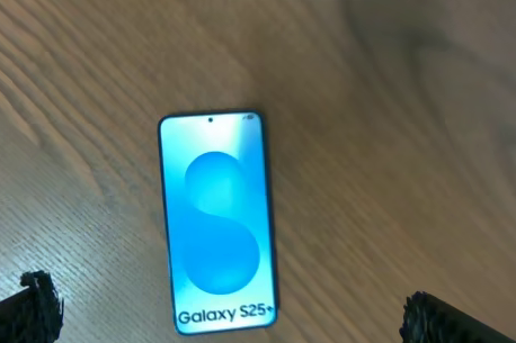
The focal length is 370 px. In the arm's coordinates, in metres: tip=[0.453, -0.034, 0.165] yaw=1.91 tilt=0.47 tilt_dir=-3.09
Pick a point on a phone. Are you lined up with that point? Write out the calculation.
Phone: pixel (212, 142)
Where the gripper would land: (196, 229)
Gap right in the picture ≈ 0.010 m
Gap up in the picture ≈ 0.062 m
Picture right, in the arm's axes = (cos(yaw), sin(yaw)) = (cos(1.91), sin(1.91)) = (-0.333, 0.943)
Picture up, in the arm's axes = (-sin(yaw), cos(yaw)) = (-0.943, -0.333)
Move = gap right * picture right + gap up * picture up = 0.010 * (-0.333, 0.943) + 0.062 * (-0.943, -0.333) = (-0.062, -0.011) m
New position = tip + move = (0.453, -0.034) + (-0.062, -0.011) = (0.391, -0.045) m
Distance to move = sqrt((-0.062)^2 + (-0.011)^2) = 0.063 m
Lined up (within 0.02 m)? 0.063 >= 0.02, so no
